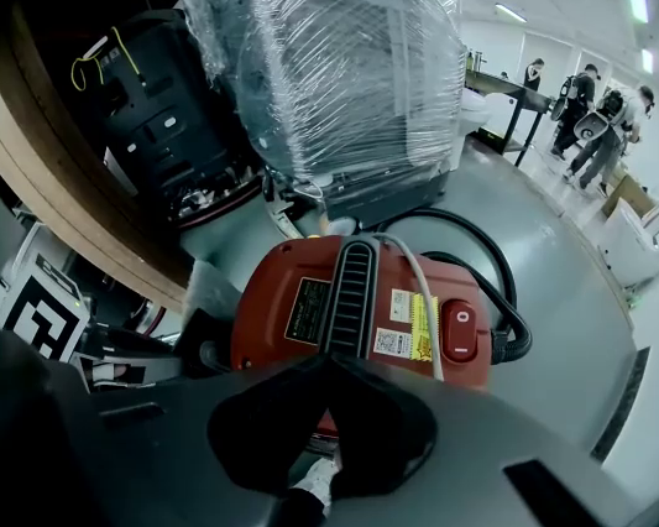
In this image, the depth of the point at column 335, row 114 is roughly 13.9 in.
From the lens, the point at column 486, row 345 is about 5.1 in away.
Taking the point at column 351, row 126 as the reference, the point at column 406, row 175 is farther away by 6.9 in.
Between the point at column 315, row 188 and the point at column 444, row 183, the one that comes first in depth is the point at column 315, row 188.
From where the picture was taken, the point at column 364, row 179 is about 20.6 in away.
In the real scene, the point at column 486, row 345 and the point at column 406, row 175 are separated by 22.6 in, point to point.
